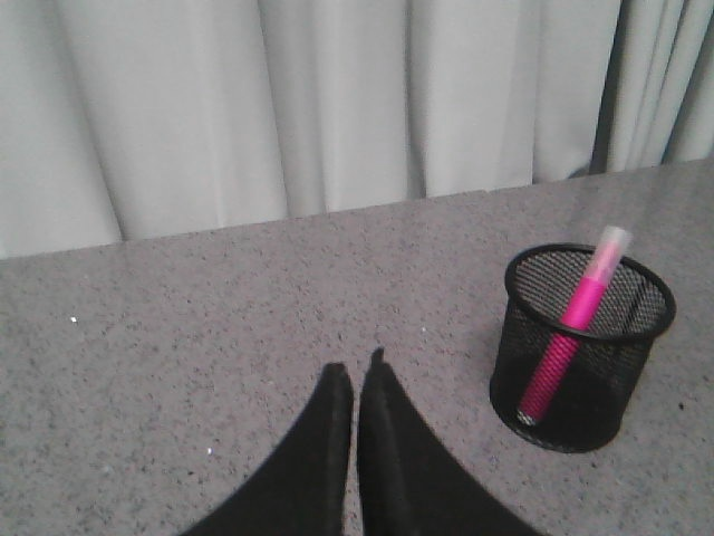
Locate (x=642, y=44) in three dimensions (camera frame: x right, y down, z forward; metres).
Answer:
(0.302, -0.214, 0.590)

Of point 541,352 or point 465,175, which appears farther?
point 465,175

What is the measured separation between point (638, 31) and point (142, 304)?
1.839ft

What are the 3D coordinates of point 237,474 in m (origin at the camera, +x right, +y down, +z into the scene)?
(-0.070, 0.131, 0.319)

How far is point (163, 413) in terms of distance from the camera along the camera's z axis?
13.98 inches

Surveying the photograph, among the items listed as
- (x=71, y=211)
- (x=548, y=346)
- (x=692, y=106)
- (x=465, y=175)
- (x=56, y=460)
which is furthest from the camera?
(x=692, y=106)

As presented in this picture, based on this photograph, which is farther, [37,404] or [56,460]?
[37,404]

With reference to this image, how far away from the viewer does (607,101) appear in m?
0.649

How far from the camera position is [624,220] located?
56.4 cm

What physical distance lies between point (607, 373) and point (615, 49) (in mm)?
456

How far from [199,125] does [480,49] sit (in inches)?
10.64

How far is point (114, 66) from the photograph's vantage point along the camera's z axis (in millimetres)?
466

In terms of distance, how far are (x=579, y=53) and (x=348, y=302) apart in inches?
14.85

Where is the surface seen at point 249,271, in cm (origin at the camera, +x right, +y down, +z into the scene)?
(-9.5, 2.3, 48.4)

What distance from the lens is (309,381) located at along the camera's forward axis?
0.378 meters

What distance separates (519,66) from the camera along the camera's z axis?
0.544m

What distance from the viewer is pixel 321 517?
6.2cm

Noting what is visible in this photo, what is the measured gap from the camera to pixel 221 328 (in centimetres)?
42.2

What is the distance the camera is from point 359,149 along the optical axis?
549 millimetres

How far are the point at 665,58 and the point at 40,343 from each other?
654mm

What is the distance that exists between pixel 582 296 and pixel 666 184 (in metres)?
0.396

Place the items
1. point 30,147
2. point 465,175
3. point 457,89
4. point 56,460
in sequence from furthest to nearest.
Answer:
point 465,175 → point 457,89 → point 30,147 → point 56,460

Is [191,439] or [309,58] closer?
[191,439]
